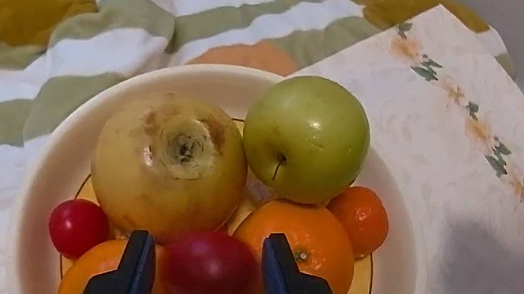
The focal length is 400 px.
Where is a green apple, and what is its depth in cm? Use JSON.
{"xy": [306, 138], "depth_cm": 14.8}
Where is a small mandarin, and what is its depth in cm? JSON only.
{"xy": [363, 219], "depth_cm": 17.7}
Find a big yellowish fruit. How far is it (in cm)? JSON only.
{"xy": [171, 163], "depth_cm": 15.5}
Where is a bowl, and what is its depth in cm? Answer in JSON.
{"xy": [397, 212], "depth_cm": 19.1}
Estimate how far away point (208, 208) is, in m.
0.160
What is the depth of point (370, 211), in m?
0.179
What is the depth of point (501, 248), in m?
0.216
